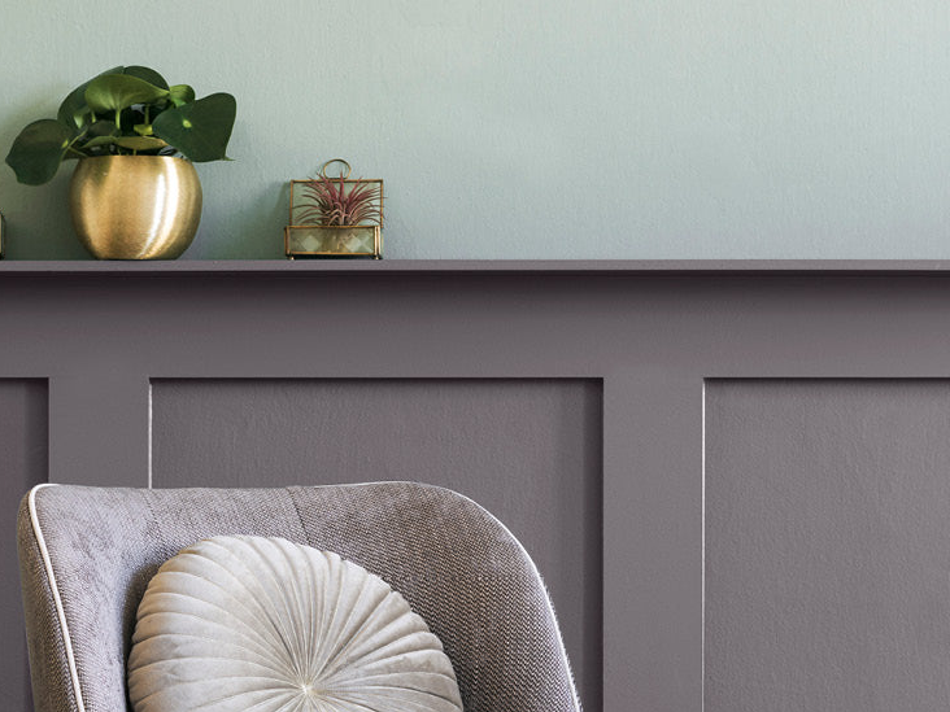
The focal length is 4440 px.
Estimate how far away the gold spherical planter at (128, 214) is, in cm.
487.3
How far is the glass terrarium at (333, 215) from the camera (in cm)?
490.8
